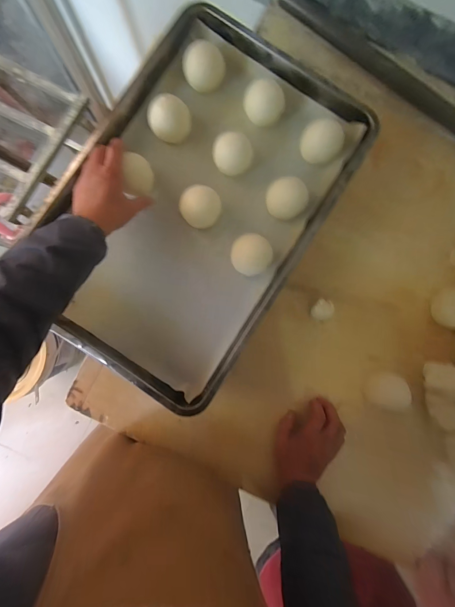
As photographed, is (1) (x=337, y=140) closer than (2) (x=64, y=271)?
No

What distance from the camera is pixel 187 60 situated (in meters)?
0.459

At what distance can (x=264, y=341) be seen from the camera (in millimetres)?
547

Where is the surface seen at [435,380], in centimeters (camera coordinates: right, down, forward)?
(38.6, 14.2, 55.1)

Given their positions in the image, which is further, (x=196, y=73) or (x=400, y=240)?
(x=400, y=240)

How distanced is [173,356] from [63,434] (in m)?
1.223

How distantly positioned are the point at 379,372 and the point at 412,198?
36.5cm

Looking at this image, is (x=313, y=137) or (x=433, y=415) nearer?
(x=313, y=137)

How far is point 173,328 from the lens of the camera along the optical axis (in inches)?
19.34

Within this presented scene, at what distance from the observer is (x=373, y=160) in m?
0.577

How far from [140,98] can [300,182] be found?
313 mm

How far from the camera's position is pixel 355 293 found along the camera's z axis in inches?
22.49

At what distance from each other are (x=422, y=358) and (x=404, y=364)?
2.11 inches

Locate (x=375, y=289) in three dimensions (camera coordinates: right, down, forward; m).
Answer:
(0.292, -0.030, 0.573)

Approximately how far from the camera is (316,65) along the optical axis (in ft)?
1.871

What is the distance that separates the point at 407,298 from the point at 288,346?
0.261 meters

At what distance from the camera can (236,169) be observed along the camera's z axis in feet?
1.582

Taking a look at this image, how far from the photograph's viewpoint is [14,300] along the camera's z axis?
30.9 cm

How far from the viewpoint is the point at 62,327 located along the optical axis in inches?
16.90

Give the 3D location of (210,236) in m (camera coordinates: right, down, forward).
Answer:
(-0.033, -0.122, 0.496)

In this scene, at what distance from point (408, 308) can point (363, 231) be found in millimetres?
175

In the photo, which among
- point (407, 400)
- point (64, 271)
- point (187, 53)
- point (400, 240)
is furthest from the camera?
point (400, 240)

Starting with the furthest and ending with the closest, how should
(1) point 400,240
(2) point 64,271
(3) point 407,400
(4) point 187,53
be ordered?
(1) point 400,240 > (3) point 407,400 > (4) point 187,53 > (2) point 64,271
